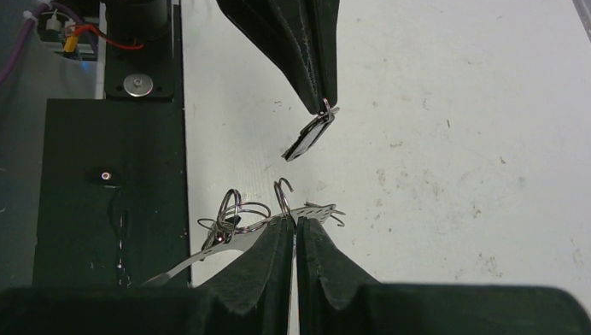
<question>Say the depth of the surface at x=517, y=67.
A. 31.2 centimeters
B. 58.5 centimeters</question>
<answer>B.</answer>
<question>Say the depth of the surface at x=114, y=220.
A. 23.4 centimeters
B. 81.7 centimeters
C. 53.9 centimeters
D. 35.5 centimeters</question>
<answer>D.</answer>
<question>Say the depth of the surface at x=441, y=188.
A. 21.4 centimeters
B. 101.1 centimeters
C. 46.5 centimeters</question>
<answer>C.</answer>
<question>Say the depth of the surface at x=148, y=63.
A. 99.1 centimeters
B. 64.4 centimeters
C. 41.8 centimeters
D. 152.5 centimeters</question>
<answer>C.</answer>
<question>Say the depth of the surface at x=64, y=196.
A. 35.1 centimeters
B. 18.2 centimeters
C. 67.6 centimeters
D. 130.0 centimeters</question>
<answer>A.</answer>
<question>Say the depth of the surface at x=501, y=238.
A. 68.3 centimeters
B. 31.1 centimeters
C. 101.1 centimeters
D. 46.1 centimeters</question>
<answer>D.</answer>
